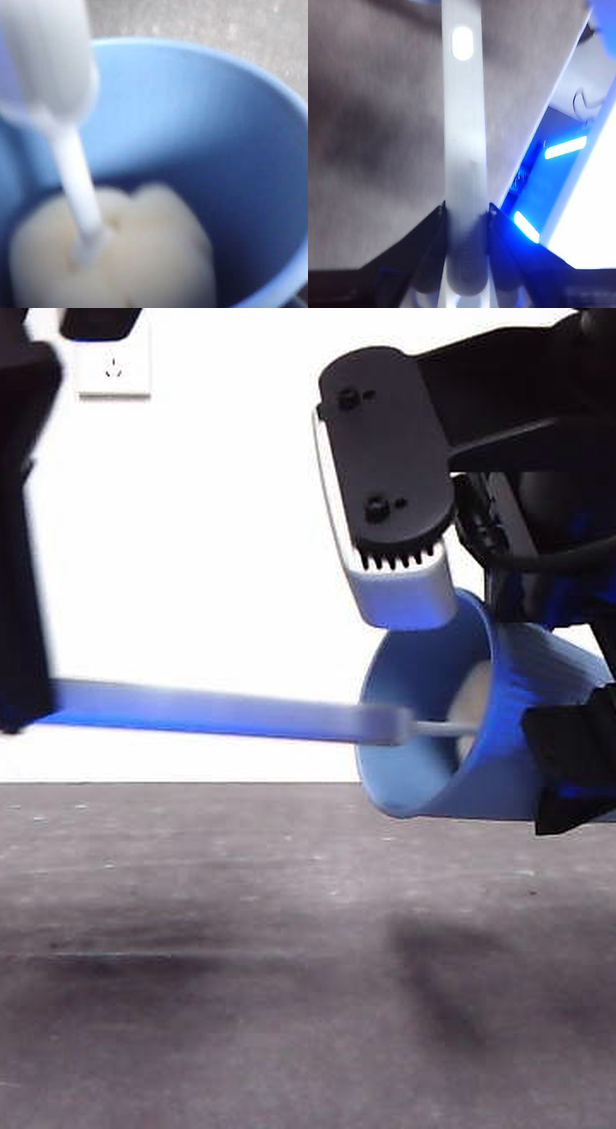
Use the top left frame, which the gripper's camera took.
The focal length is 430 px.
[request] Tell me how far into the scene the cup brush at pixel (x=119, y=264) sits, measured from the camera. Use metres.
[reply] around 0.100 m
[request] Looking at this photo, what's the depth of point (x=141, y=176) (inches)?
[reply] around 5.0 in
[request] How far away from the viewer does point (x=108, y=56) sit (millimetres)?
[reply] around 104 mm
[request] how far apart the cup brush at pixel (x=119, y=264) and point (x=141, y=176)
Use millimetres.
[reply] around 33 mm
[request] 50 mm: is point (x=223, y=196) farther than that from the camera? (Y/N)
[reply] Y
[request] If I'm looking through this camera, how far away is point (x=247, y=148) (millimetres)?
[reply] around 103 mm
